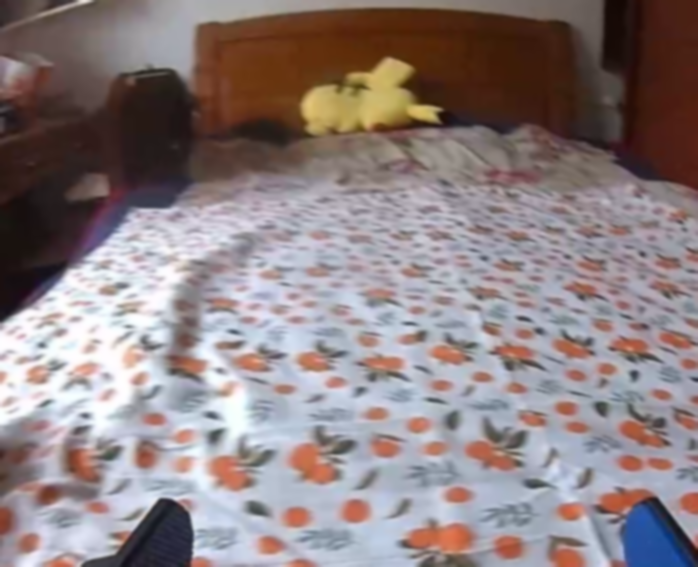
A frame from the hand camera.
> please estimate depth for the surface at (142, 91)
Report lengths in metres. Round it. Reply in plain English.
That's 1.35 metres.
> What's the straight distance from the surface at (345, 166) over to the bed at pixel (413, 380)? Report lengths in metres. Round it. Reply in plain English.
Looks like 1.16 metres.
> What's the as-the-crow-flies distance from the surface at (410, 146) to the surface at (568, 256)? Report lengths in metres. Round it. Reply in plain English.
I'd say 0.95 metres.
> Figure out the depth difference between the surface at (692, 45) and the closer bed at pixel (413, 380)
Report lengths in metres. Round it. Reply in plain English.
0.75 metres more distance.
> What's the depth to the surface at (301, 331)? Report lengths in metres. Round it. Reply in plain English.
Around 0.62 metres.
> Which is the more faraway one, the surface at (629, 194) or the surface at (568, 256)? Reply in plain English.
It's the surface at (629, 194).
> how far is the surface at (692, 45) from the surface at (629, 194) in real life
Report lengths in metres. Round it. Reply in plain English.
It's about 0.70 metres.
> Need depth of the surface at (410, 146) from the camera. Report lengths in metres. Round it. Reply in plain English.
1.66 metres from the camera.
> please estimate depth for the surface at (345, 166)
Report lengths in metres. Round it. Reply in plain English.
The camera is 1.58 metres from the surface at (345, 166).
